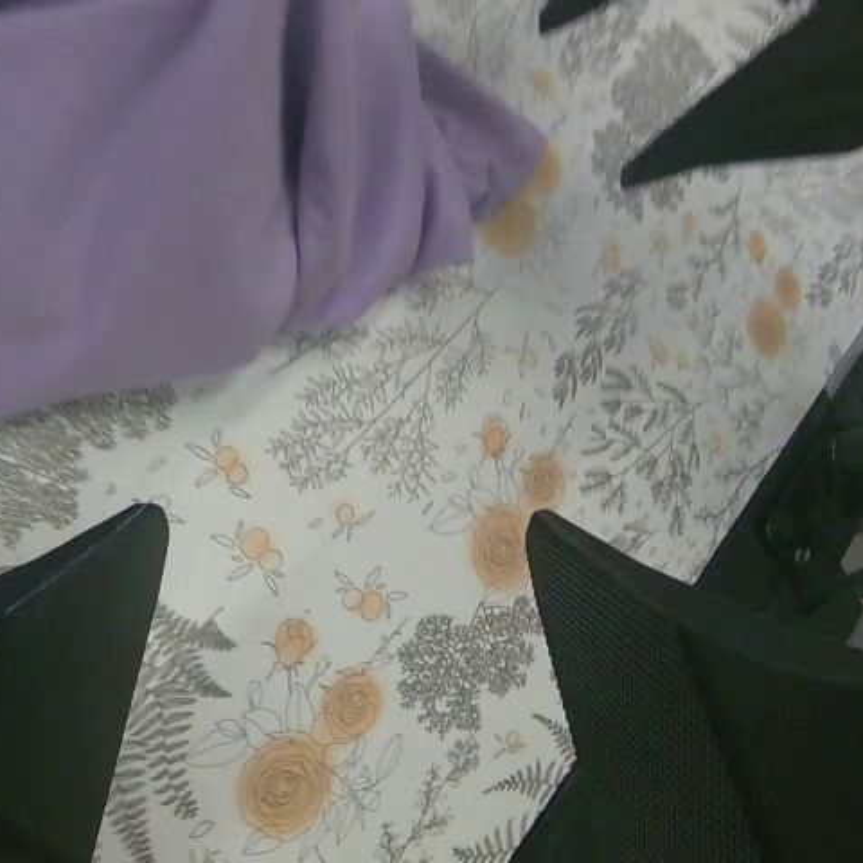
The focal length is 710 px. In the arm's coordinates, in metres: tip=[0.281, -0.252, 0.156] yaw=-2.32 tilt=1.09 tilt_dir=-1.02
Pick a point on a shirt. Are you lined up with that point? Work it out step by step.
Shirt: pixel (92, 180)
Going straight down, the gripper lands at: (175, 530)
Gap right in the image ~ -0.048 m
Gap up in the image ~ 0.094 m
Image right, in the arm's axes = (cos(yaw), sin(yaw)) = (cos(-2.32), sin(-2.32)) = (-0.681, -0.732)
Image up, in the arm's axes = (-sin(yaw), cos(yaw)) = (0.732, -0.681)
Move = gap right * image right + gap up * image up = -0.048 * (-0.681, -0.732) + 0.094 * (0.732, -0.681) = (0.101, -0.029) m
New position = tip + move = (0.281, -0.252) + (0.101, -0.029) = (0.382, -0.281) m
Length of the move = sqrt(0.101**2 + (-0.029)**2) = 0.105 m
Lined up (within 0.02 m)? 0.105 >= 0.02, so no
